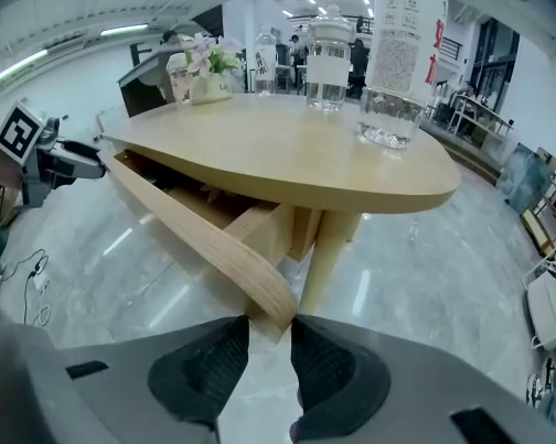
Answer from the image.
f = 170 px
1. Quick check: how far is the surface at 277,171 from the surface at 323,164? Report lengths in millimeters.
They're about 31 millimeters apart.
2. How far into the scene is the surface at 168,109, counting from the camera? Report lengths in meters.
Maybe 0.407 meters.
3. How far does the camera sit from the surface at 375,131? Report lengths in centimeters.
I'd say 13.9 centimeters.
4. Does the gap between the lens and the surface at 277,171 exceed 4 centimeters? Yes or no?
Yes
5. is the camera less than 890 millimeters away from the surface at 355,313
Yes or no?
Yes
